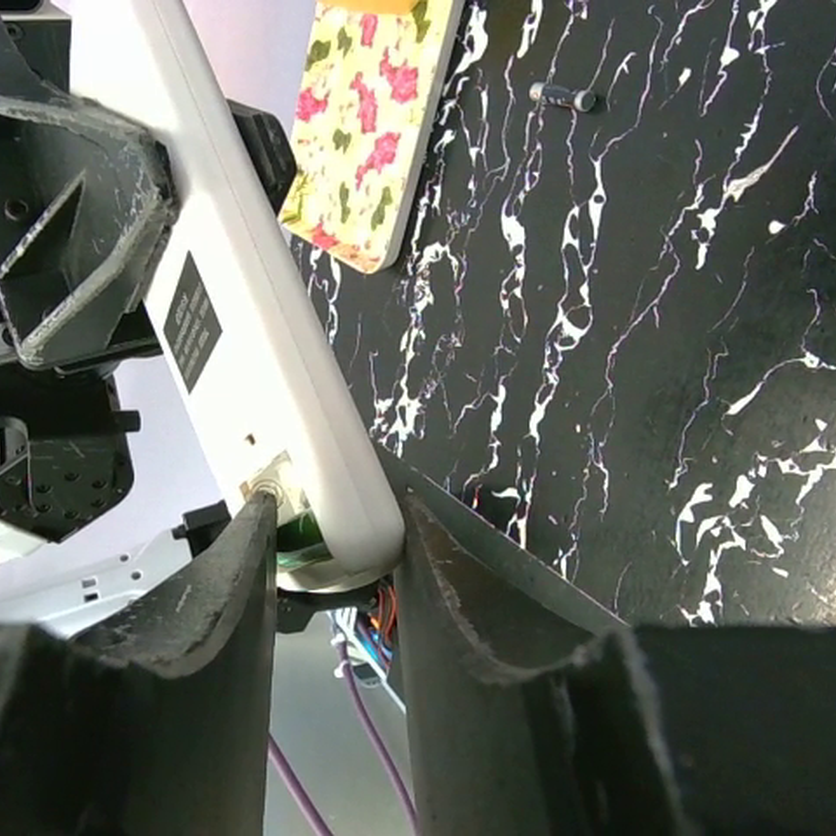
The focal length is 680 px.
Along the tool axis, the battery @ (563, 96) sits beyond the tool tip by 29.3 cm.
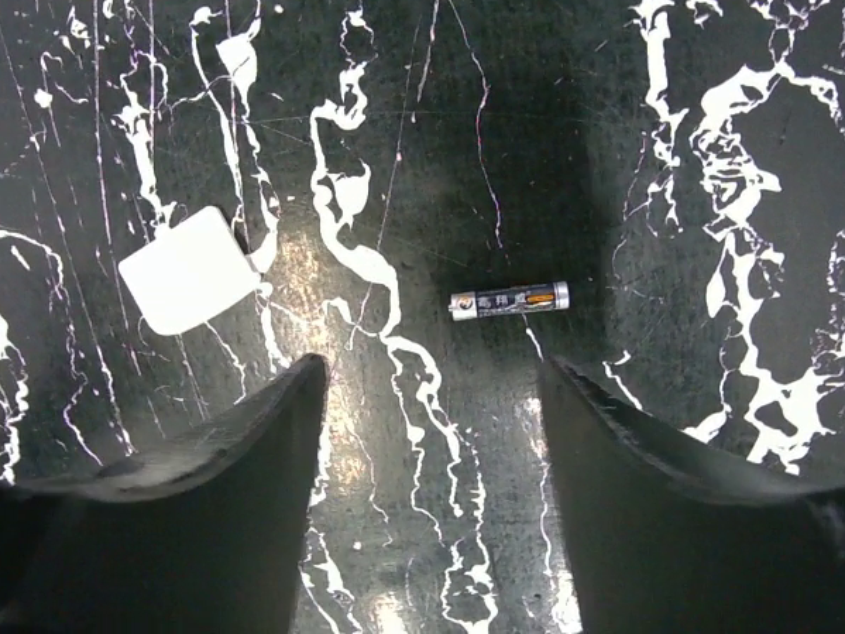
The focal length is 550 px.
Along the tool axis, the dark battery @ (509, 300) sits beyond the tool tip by 4.9 cm.
